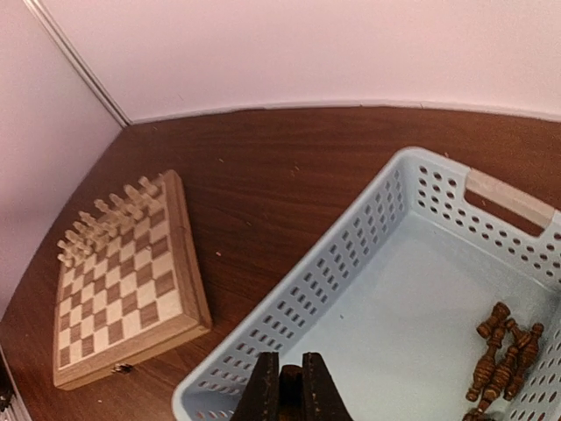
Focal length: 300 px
What's the distance from my viewpoint to the spot at pixel column 534, row 296 in mm? Answer in JSON.
Answer:
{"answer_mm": 195}
What distance is the spot at pixel column 523, row 61 from the camera at in mm? Answer in JSON.
Answer:
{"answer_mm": 280}
What's the distance to the spot at pixel column 194, row 102 from the camera position in mm? Answer in JSON.
Answer:
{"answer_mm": 641}
Which one's further back, the spot at pixel column 144, row 160 or the spot at pixel column 252, row 232? Answer in JSON.
Answer:
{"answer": "spot at pixel column 144, row 160"}
How far is the spot at pixel column 309, row 184 from where the picture was taken in mm? Answer in JSON.
Answer:
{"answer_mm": 378}
Could you estimate how far the spot at pixel column 150, row 311 is from the camera in mm? Answer in JSON.
Answer:
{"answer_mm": 313}
